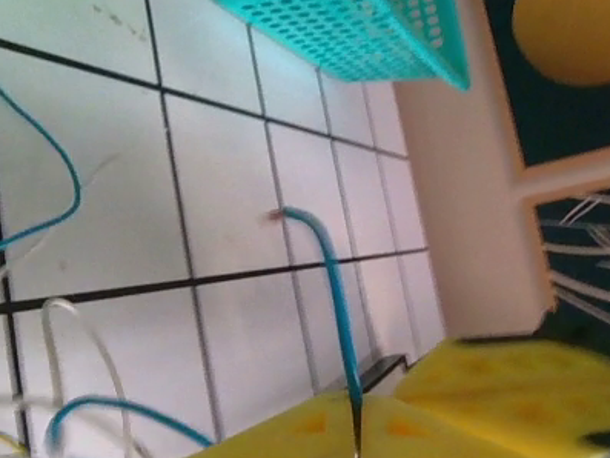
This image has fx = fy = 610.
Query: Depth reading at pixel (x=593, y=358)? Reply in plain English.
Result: The camera is 14.8 cm from pixel (x=593, y=358).
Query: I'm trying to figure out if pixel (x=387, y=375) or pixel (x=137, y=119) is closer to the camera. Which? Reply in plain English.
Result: Pixel (x=137, y=119).
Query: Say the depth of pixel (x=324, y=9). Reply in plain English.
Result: Somewhere near 36.2 cm.
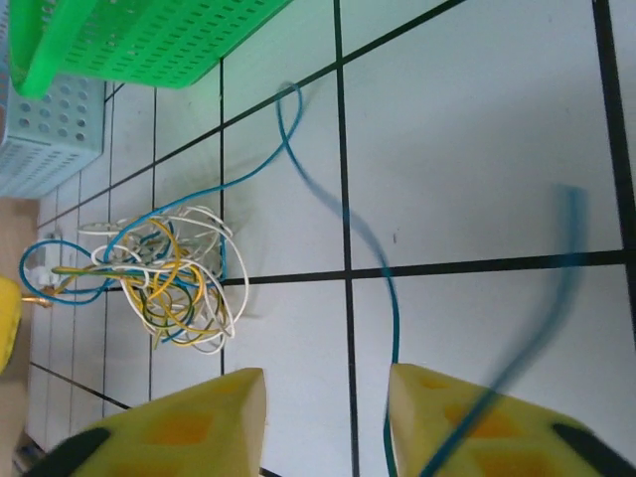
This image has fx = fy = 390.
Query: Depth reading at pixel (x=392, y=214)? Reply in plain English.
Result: The camera is 16.0 cm from pixel (x=392, y=214).
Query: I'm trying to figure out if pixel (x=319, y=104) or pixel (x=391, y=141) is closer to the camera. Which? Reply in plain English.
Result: Pixel (x=391, y=141).
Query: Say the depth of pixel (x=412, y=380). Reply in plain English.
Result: Somewhere near 8.0 cm.
